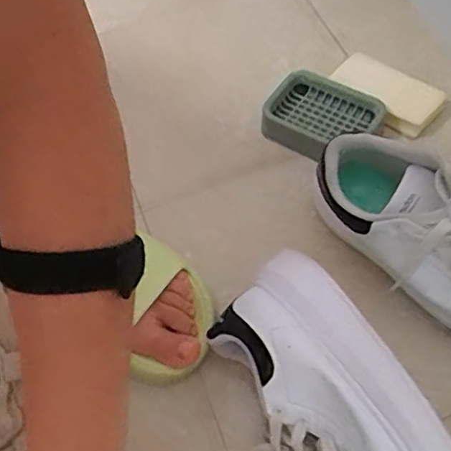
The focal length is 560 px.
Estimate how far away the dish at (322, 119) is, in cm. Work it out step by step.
Opposite edges: (275, 88), (376, 131)
Physical size ≈ 12.4 cm
Apparent size = √((376 - 275)² + (131 - 88)²) = 110 px
Depth = focal length × physical size / apparent size = 560 × 12.4 / 110 = 63.1 cm
